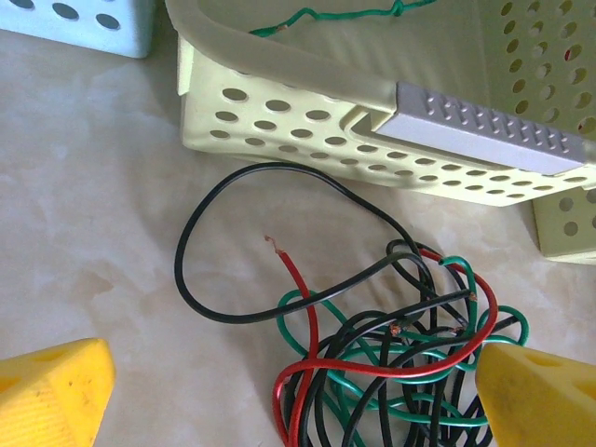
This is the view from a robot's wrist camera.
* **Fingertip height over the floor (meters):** 0.065
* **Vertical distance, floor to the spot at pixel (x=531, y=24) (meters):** 0.036
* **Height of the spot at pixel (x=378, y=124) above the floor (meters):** 0.075
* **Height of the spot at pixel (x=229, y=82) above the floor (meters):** 0.061
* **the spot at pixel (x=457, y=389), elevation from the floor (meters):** 0.000
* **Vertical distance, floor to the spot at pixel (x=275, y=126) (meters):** 0.040
